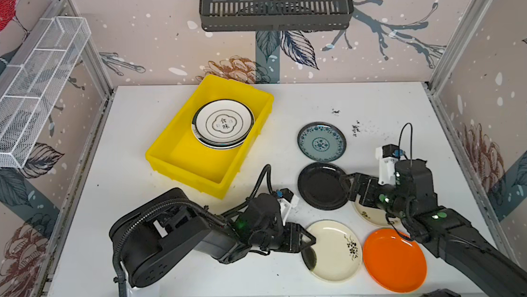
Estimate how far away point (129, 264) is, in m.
0.48
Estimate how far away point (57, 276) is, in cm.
83.3
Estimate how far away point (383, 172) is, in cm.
76.8
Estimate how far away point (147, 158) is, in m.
0.95
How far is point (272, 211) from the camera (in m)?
0.73
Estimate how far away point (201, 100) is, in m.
1.14
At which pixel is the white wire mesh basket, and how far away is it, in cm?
(54, 49), 91.1 cm
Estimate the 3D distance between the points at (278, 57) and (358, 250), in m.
0.67
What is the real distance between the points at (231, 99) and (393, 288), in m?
0.71
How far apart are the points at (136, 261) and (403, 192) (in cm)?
50.0
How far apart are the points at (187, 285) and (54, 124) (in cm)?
58.1
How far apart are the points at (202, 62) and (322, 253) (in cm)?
74.1
